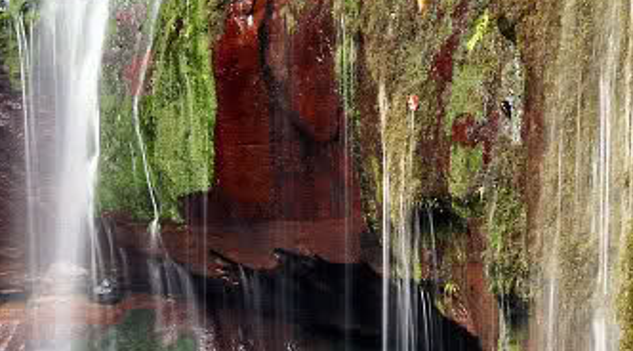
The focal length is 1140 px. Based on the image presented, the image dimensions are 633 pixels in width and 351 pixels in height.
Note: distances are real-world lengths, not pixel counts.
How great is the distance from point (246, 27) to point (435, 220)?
131 inches

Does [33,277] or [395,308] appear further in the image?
[33,277]

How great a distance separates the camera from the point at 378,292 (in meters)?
14.0

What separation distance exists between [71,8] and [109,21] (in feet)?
2.66

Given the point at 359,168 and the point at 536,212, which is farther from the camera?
the point at 359,168

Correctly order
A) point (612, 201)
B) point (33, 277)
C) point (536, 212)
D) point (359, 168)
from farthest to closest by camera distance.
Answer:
point (33, 277), point (359, 168), point (536, 212), point (612, 201)

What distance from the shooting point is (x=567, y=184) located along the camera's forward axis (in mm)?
8076

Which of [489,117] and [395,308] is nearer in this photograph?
[489,117]

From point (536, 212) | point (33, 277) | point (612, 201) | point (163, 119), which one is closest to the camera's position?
point (612, 201)

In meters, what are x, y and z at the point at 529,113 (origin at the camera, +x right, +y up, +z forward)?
(1.71, 0.50, 9.07)

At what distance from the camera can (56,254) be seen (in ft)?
55.0

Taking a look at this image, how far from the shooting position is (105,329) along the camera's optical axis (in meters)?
17.0

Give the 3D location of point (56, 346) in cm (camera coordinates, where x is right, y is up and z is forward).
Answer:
(-386, -255, 1720)

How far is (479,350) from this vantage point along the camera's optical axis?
41.8 feet

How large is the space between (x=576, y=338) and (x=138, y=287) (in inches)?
394

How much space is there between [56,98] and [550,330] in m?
8.96

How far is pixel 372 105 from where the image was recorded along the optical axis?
36.9 feet

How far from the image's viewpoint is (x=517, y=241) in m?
9.45

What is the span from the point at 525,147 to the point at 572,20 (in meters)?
1.56

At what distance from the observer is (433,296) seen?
1162 centimetres

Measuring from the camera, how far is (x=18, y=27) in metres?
15.6

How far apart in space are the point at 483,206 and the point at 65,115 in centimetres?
747

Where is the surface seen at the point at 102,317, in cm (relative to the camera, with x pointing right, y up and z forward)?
(-317, -211, 1712)
